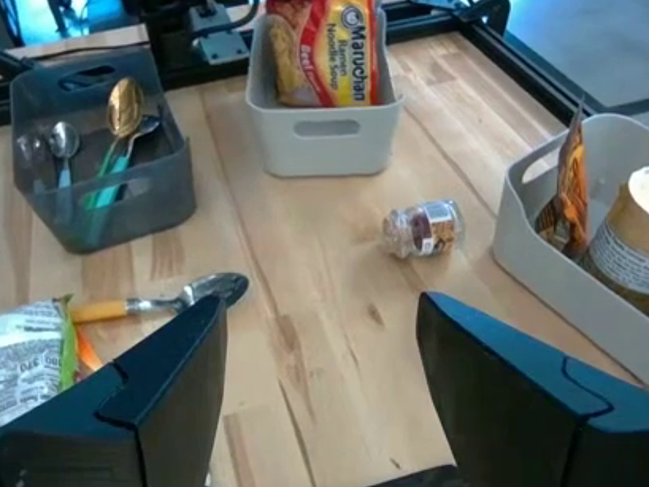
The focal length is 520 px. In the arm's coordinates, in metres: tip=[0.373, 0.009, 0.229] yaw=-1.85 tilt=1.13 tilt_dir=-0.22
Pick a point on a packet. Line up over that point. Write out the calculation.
Packet: at (324, 23)
Where the gripper would land: below the picture
Offset right in the picture: about 0.011 m
Offset up in the picture: about 0.380 m
Picture right, in the arm's axes = (cos(yaw), sin(yaw)) = (cos(-1.85), sin(-1.85)) = (-0.276, -0.961)
Picture up, in the arm's axes = (-sin(yaw), cos(yaw)) = (0.961, -0.276)
Move = offset right * picture right + offset up * picture up = 0.011 * (-0.276, -0.961) + 0.380 * (0.961, -0.276) = (0.362, -0.115) m
New position = tip + move = (0.373, 0.009) + (0.362, -0.115) = (0.735, -0.106) m
Length of the move = sqrt(0.362^2 + (-0.115)^2) = 0.380 m
Lined up before moving (within 0.02 m)? 0.380 >= 0.02, so no
